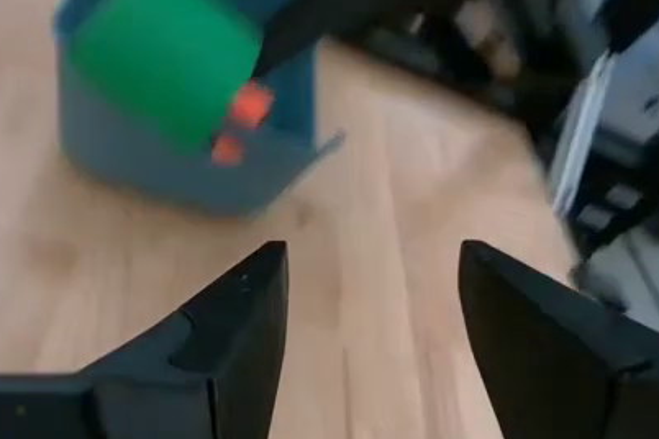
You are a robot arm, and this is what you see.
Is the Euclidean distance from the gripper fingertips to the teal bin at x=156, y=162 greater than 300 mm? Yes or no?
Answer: No
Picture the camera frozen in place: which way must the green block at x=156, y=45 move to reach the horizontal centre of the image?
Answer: Right
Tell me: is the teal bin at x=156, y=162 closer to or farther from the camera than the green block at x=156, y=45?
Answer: Farther
